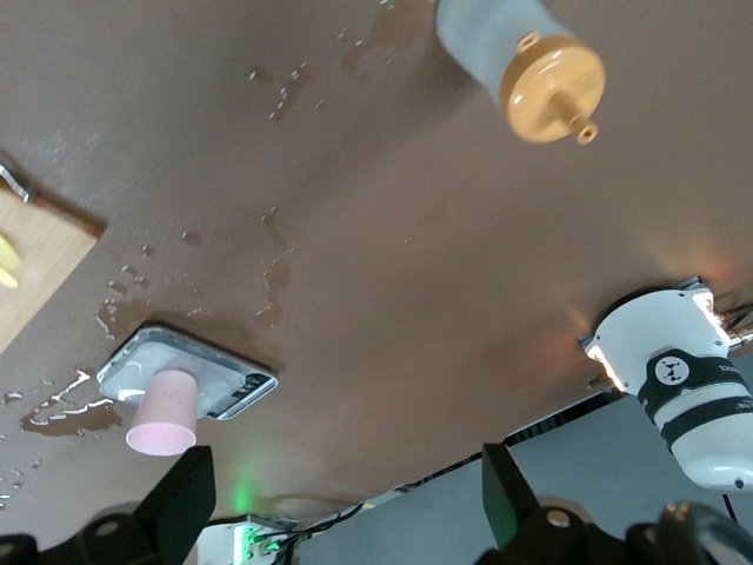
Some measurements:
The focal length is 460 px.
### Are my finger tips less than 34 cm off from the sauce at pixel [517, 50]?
Yes.

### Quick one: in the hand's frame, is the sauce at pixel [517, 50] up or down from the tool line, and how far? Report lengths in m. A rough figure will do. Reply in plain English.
For the arm to point straight at the sauce at pixel [517, 50], its up/down shift in gripper coordinates is 0.18 m up.

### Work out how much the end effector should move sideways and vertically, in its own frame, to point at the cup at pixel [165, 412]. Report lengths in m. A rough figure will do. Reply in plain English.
To center the cup at pixel [165, 412] on the tool axis, the gripper moves 0.23 m left and 0.13 m down.

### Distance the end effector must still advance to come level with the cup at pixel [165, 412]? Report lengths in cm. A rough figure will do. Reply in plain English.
The approach-axis offset between the TCP and the cup at pixel [165, 412] is 35 cm.

